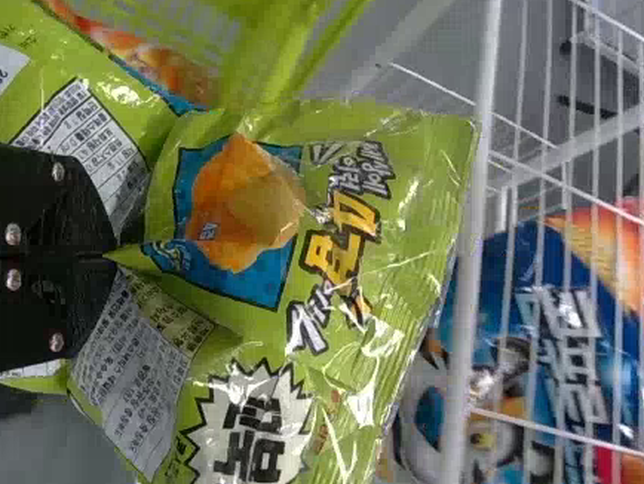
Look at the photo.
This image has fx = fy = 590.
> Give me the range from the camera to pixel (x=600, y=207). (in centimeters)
41.3 cm.
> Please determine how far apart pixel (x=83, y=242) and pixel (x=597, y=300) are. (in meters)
0.367 m.
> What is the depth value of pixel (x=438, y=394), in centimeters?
47.7 cm.
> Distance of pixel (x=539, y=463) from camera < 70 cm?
Yes.
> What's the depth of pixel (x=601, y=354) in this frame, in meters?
0.411 m.
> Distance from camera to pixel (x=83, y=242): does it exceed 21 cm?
No.
